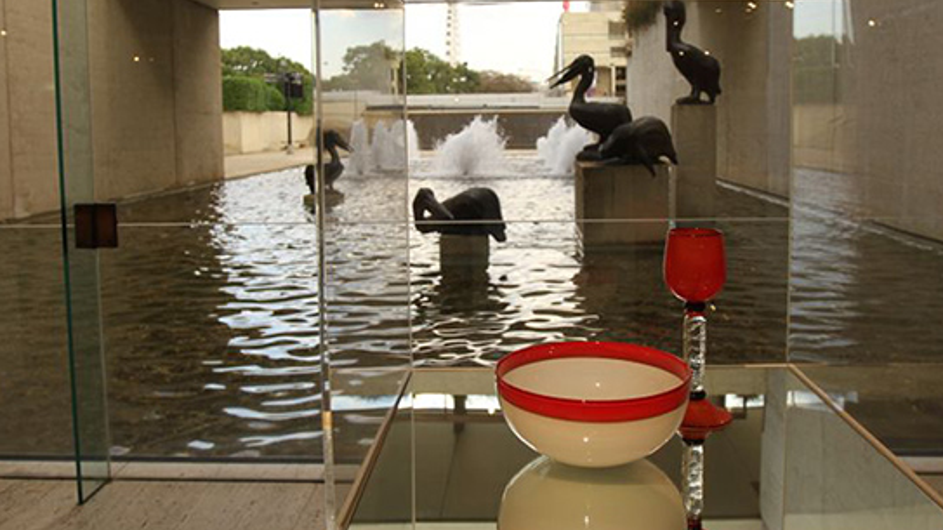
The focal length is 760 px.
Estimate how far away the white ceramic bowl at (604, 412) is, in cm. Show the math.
Edge pixels: (498, 401), (688, 401)
True size ~ 20.3 cm
Size in pixels = 688 - 498 = 190 px
Distance = focal length * true size / size in pixels = 760 * 20.3 / 190 = 81.2 cm
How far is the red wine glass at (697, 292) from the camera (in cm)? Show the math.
Edge pixels: (693, 227), (699, 442)
True size ~ 30.8 cm
Size in pixels = sqrt((699 - 693)**2 + (442 - 227)**2) = 215 px
Distance = focal length * true size / size in pixels = 760 * 30.8 / 215 = 108.9 cm
